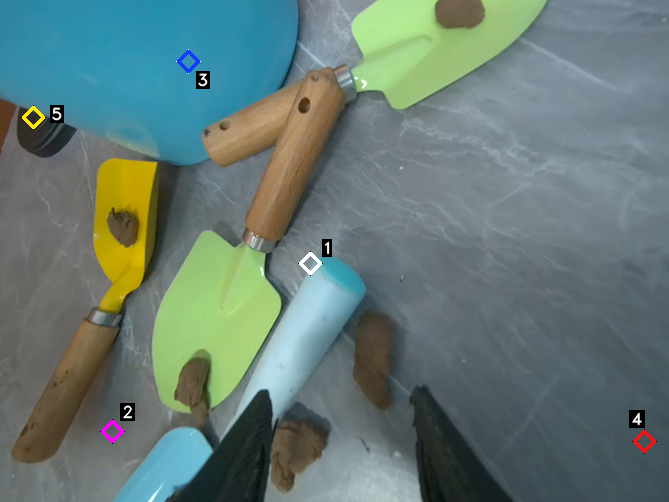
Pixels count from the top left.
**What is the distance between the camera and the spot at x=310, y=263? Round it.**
Estimated at 6 in.

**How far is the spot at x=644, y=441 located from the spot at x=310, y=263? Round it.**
Approximately 6 in.

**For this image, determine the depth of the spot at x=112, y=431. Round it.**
The camera is 8 in from the spot at x=112, y=431.

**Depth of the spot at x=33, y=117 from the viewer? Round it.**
I'd say 13 in.

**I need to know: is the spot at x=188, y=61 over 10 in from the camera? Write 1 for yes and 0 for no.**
0

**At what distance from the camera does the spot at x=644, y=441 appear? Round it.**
Maybe 4 in.

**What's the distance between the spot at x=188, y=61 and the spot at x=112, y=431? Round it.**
9 in

